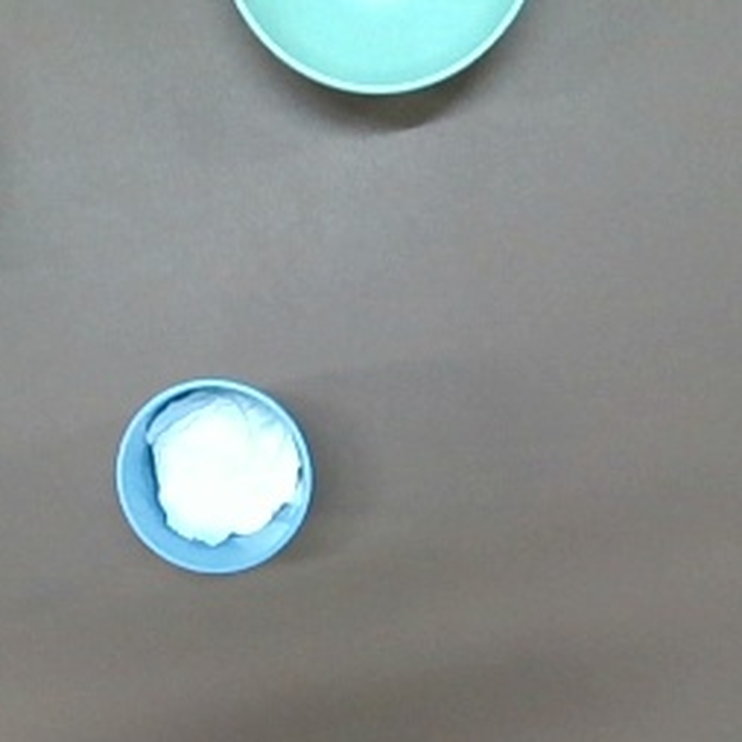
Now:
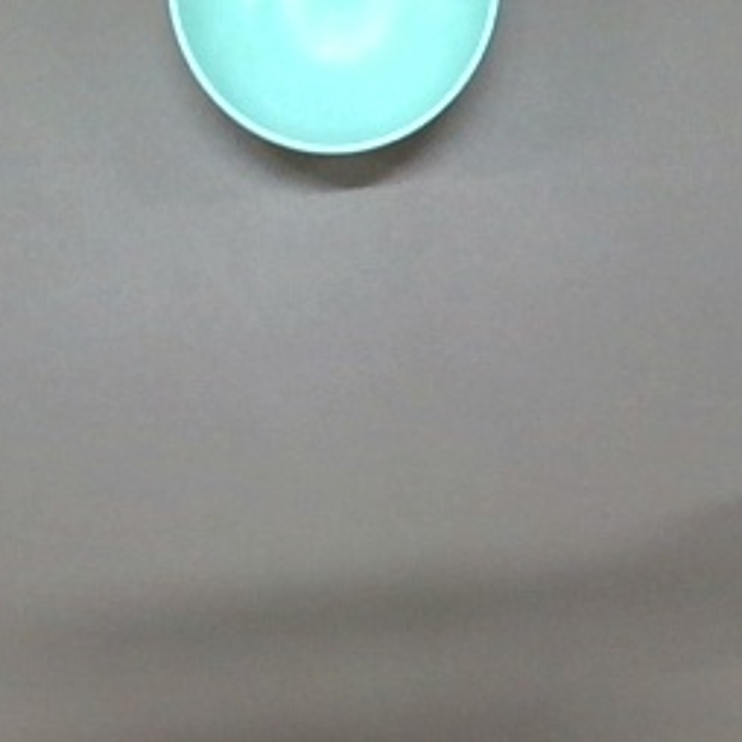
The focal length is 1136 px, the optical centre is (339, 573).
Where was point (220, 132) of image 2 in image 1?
[278, 85]
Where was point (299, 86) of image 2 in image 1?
[352, 30]
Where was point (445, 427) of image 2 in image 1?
[527, 354]
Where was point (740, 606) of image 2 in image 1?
out of view
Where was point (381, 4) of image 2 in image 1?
out of view
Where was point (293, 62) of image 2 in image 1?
[343, 7]
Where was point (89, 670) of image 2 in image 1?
[202, 630]
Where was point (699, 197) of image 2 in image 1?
out of view
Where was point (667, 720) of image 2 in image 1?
out of view
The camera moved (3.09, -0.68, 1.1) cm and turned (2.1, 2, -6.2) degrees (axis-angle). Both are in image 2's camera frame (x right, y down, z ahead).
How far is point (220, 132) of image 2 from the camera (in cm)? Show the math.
Same point in image 1: (278, 85)
Lens distortion: small
Without the rotation = (278, 85) rotated by (-2.1, -2, 6.2) degrees = (290, 127)
Disparity in x = 290 − 220 = 70 px
Pixels from centre = 290 − 339 = -49 px
Depth = (focal length × move right − pixels from centre × move ahead) / disparity = (1136 × 3.09 − (-49) × 1.1) / 70 = (3510.24 − (-53.9)) / 70 = 3564.14 / 70 = 50.9 cm
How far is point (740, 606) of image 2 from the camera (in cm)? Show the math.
Same point in image 1: out of view, so can't triangulate
Depth ≈ 55.4 cm
